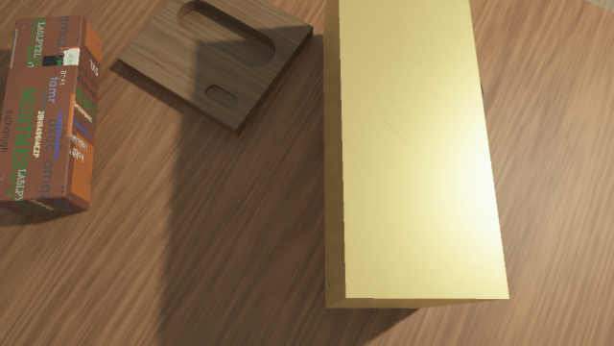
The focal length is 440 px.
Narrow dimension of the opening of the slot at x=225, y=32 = 2.9 cm
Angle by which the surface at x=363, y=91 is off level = 0°
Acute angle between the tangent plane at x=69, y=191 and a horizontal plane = 88°
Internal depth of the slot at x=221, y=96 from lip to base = 0.3 cm
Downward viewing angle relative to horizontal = 71°
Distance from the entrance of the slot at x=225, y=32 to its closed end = 1.1 cm
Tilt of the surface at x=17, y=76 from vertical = 90°
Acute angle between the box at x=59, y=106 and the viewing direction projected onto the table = 8°
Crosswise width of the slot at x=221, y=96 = 1.1 cm
